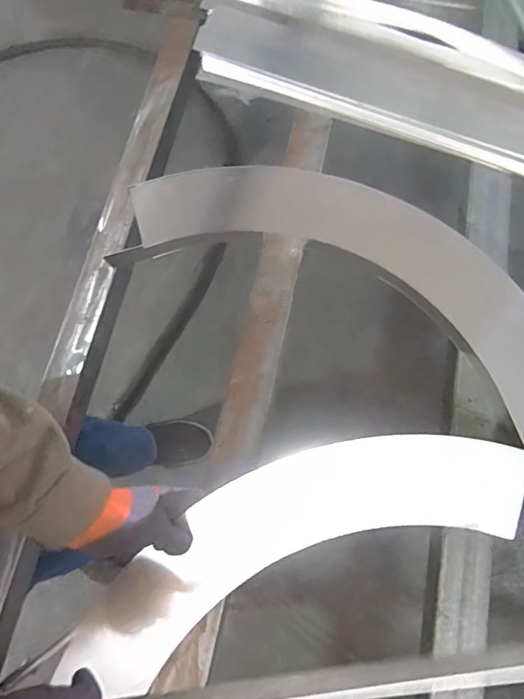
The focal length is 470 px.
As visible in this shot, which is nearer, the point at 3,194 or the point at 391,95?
the point at 391,95

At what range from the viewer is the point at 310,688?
0.404 metres

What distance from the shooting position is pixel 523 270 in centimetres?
117.8

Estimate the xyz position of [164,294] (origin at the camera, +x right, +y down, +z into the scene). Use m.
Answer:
(-0.272, -0.160, 1.356)

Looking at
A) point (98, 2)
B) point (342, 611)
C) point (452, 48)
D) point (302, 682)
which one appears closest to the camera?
point (302, 682)

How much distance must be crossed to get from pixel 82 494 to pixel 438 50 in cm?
80.1

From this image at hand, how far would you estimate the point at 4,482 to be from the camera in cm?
42.3

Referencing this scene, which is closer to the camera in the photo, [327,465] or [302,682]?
[302,682]

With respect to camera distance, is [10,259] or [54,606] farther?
[10,259]

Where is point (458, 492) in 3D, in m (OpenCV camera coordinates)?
(0.222, 0.158, 0.523)

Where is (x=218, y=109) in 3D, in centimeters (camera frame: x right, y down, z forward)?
(-13.7, -79.1, 151.6)

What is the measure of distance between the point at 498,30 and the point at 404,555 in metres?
1.045

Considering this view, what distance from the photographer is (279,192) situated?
25.32 inches

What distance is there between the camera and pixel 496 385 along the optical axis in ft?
1.876

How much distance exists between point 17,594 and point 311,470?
1.583 ft

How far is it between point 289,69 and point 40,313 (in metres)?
1.030

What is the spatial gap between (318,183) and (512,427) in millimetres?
403

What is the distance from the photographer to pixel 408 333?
3.896 ft

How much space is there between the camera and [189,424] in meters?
1.216

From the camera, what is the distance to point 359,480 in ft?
1.749

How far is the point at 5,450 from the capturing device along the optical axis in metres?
0.406

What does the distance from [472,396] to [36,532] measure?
495mm

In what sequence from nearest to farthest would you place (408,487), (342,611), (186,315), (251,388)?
(408,487) < (251,388) < (342,611) < (186,315)
